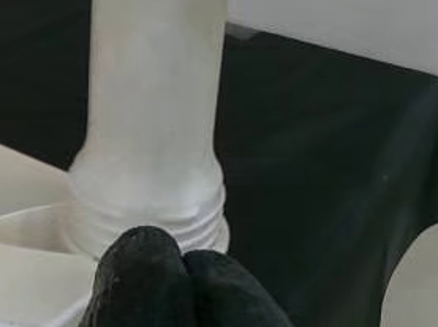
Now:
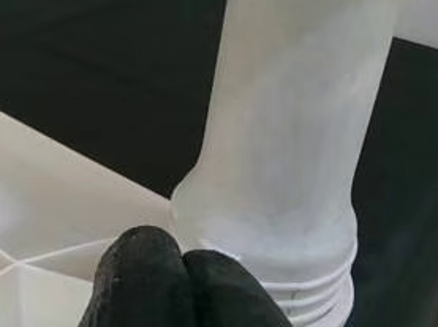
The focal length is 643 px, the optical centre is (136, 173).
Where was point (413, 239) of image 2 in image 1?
[336, 238]
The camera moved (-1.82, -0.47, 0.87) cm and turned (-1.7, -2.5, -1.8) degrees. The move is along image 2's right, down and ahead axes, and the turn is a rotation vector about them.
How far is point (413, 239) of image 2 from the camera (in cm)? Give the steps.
Same point in image 1: (336, 238)
Lens distortion: small
Corrected for the turn = (336, 238) rotated by (1.7, 2.5, 1.8) degrees = (365, 226)
Shift in x = 365 - 413 = -48 px
Pixels from centre = 365 - 136 = 229 px
Depth = (focal length * move right - pixels from centre * move ahead) / shift = (643 * (-1.82) - 229 * 0.87) / (-48) = (-1170.26 - 199.23) / (-48) = -1369.49 / (-48) = 28.5 cm
